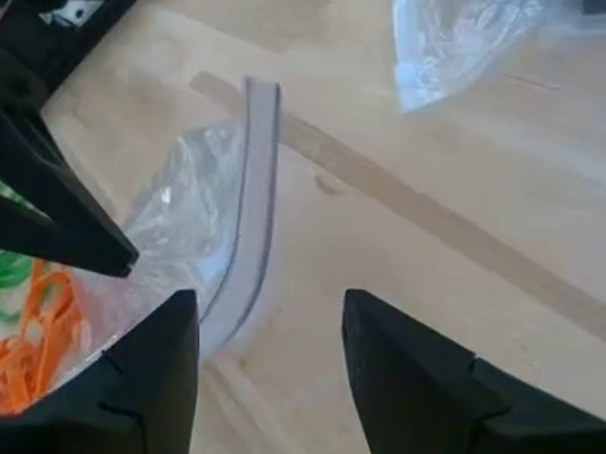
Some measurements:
farther of the spot at pixel 246,274 and the spot at pixel 541,269	The spot at pixel 246,274.
estimated depth of the spot at pixel 537,8	20.1 centimeters.
distance camera to the spot at pixel 488,291	17.6 centimeters.
the spot at pixel 372,419 depth estimate	9.5 centimeters.
the spot at pixel 152,429 vs the spot at pixel 532,260 nearer	The spot at pixel 152,429.
the spot at pixel 537,8 distance from the spot at pixel 152,429	20.5 centimeters.
